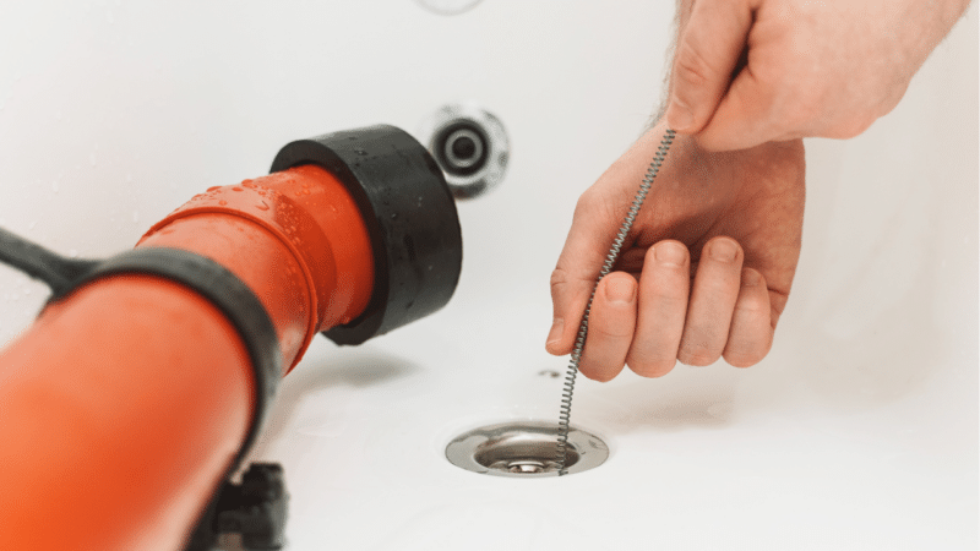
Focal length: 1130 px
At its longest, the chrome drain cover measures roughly 0.066 meters.
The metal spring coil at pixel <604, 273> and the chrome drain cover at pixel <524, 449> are 0.080 meters apart.
